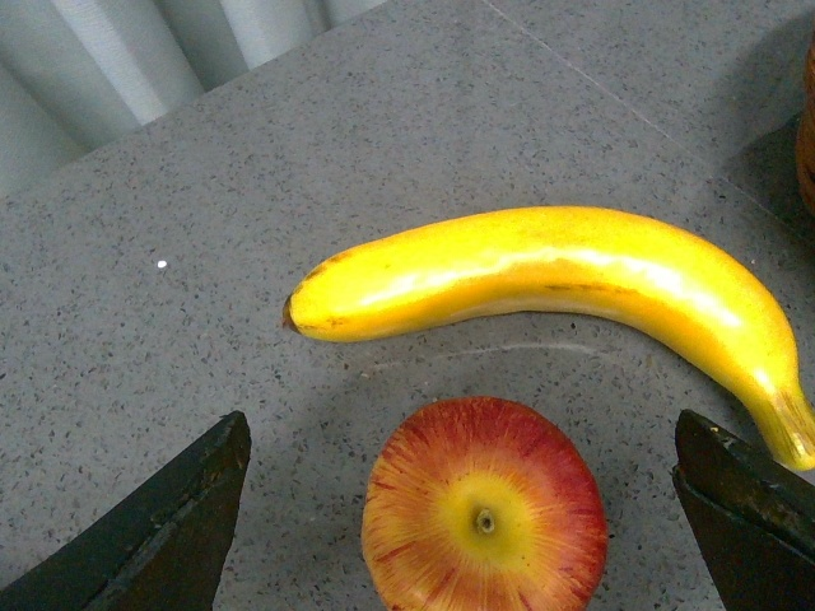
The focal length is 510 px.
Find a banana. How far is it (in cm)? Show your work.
Position in the image: (634, 270)
Endpoints: (360, 245), (798, 364)
Size in pixels = sqrt((798 - 360)^2 + (364 - 245)^2) = 454 px
Real size ≈ 15.5 cm
Depth = focal length * real size / size in pixels = 510 * 15.5 / 454 = 17.4 cm
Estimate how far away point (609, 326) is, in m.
0.205
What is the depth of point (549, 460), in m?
0.125
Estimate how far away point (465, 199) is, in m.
0.243
